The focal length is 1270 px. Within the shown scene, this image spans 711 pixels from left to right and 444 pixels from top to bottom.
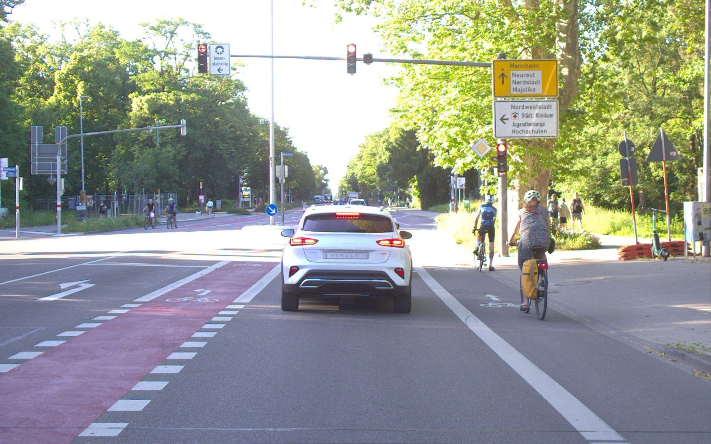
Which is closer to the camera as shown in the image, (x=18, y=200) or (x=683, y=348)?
(x=683, y=348)

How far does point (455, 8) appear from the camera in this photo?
147ft

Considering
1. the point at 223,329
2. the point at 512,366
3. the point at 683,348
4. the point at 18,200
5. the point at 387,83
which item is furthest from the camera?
the point at 18,200

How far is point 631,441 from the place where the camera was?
835cm

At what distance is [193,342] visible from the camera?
44.6 feet

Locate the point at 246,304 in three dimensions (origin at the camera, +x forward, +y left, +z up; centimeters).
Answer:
(1859, 156, -126)

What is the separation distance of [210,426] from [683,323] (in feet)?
30.1

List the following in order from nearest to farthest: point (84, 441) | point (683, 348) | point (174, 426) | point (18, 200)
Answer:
point (84, 441) < point (174, 426) < point (683, 348) < point (18, 200)

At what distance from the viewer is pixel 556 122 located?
115 feet

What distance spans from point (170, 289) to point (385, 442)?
13.9m

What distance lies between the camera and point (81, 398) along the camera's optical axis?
9799mm

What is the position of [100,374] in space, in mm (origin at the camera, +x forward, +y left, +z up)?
(11004, 2186, -1359)

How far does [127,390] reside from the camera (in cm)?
1022

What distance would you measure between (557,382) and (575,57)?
27.8m

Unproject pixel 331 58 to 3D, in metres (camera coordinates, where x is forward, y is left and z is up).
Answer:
(35.43, 0.60, 4.41)

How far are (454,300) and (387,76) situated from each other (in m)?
19.5

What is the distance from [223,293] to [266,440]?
12.9m

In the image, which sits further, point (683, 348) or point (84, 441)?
point (683, 348)

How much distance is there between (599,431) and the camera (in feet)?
28.2

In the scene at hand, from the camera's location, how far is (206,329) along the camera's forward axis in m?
14.9

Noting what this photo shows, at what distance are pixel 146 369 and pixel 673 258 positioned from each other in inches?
783

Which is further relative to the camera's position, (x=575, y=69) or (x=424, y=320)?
(x=575, y=69)

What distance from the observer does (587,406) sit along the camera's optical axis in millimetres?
9630
